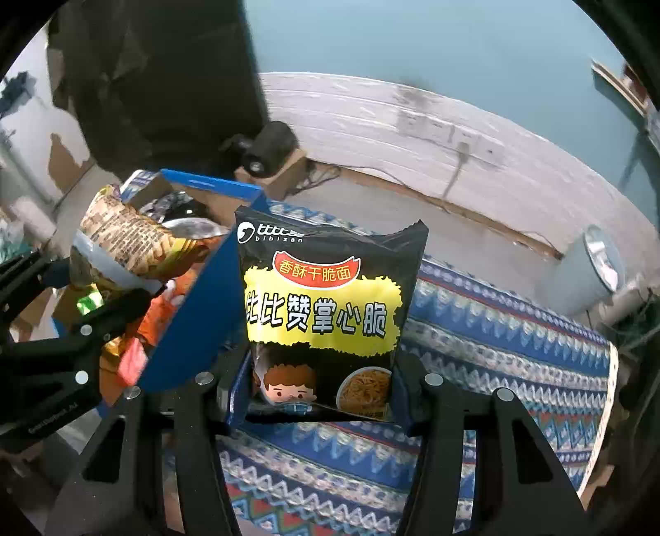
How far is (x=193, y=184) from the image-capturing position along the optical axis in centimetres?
32.2

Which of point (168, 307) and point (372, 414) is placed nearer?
point (372, 414)

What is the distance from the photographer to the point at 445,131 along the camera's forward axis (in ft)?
1.999

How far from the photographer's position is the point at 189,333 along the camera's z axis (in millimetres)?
224

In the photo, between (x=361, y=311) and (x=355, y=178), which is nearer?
(x=361, y=311)

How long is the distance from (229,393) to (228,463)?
0.771 ft

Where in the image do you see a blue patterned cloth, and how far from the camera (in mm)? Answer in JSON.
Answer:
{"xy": [494, 350], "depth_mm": 263}

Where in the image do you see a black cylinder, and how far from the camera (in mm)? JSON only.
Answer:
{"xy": [268, 148], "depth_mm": 791}

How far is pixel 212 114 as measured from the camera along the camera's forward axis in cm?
64.3

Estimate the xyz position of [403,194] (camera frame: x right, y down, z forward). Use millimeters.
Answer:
(312, -271, 883)

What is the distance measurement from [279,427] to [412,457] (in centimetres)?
15.7

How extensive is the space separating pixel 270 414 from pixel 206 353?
0.207 m

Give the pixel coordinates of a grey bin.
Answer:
(593,264)

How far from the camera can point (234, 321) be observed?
0.981 ft

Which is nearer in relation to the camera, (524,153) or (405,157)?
(524,153)

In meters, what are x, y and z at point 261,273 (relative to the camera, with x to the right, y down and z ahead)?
(-0.022, 0.002, 0.095)

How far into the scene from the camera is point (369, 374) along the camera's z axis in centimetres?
8.5

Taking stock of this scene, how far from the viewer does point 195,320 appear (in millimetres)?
228

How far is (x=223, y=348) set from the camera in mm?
289

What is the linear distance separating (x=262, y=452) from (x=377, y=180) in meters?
0.909
